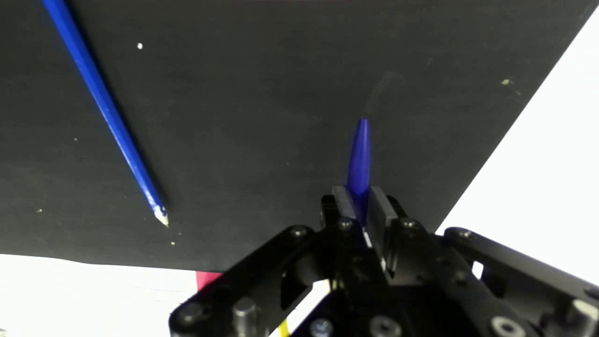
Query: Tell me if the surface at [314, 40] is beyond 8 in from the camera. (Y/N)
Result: N
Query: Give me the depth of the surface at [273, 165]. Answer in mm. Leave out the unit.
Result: 196
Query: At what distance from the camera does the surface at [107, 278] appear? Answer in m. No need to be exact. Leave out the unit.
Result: 0.30
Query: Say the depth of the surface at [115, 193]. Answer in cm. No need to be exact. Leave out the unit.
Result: 21
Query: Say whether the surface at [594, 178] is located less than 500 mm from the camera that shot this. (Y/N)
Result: Y
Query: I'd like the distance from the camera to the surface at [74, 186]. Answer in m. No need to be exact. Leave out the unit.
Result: 0.21
